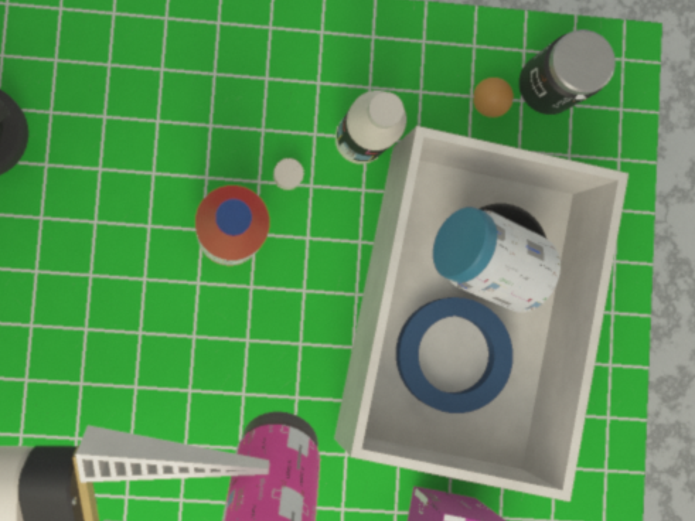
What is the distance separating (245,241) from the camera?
0.86m

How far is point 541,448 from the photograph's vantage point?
988 millimetres

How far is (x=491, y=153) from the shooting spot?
3.037 feet

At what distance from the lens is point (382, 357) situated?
3.329ft

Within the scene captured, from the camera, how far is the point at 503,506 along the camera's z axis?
102.7 centimetres

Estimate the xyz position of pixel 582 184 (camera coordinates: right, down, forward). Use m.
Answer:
(0.228, -0.074, 0.988)

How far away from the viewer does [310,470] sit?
677 mm

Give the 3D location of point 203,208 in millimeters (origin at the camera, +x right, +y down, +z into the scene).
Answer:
(-126, -45, 867)

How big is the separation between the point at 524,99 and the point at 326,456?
415mm

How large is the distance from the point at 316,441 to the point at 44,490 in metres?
0.19

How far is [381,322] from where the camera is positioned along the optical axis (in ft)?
2.94

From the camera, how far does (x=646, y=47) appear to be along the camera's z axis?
1070mm

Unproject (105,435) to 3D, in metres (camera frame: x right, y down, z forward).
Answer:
(-0.159, 0.115, 0.656)

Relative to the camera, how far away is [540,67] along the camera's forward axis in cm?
97.6
